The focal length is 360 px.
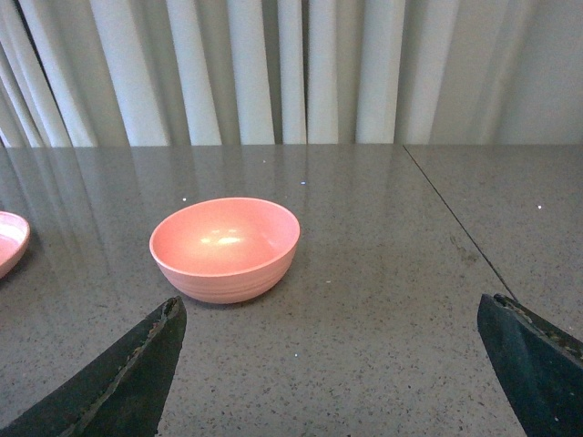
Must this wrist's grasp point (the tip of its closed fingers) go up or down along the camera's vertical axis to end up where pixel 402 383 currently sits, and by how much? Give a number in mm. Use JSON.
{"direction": "down", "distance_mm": 92}

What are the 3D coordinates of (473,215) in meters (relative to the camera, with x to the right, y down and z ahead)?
(0.234, -0.010, 0.465)

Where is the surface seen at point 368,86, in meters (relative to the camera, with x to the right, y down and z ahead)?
(0.143, -0.256, 0.674)

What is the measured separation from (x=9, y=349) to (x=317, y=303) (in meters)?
0.255

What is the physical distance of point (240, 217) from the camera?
401 millimetres

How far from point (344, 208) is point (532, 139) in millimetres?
508

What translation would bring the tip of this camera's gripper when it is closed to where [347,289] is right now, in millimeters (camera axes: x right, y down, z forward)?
(45, 41, 246)

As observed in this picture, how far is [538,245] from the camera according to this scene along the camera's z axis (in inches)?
15.91

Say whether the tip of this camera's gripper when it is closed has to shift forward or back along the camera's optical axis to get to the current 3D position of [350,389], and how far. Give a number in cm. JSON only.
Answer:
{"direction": "forward", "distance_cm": 15.4}

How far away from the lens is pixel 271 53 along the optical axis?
0.656 metres

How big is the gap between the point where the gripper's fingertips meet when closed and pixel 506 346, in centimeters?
4.7

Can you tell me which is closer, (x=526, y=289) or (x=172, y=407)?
(x=172, y=407)

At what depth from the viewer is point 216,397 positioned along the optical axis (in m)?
0.251

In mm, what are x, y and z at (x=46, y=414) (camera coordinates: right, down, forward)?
(-41, 32, 60)

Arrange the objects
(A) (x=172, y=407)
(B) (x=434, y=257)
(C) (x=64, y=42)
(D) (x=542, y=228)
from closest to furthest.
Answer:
(A) (x=172, y=407)
(B) (x=434, y=257)
(D) (x=542, y=228)
(C) (x=64, y=42)

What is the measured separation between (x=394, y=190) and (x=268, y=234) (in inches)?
9.23

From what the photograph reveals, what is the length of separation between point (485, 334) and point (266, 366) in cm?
20.5

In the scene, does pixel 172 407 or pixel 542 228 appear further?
pixel 542 228

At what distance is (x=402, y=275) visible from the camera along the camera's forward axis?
1.187 ft

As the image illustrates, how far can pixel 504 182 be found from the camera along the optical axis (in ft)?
1.805

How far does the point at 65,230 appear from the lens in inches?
17.67

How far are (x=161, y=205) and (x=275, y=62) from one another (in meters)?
0.348

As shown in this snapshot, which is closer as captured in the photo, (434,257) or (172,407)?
(172,407)

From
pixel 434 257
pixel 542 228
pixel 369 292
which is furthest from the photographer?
pixel 542 228

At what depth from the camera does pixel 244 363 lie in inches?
10.83

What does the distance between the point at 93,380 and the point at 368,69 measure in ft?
2.274

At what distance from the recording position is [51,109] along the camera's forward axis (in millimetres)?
696
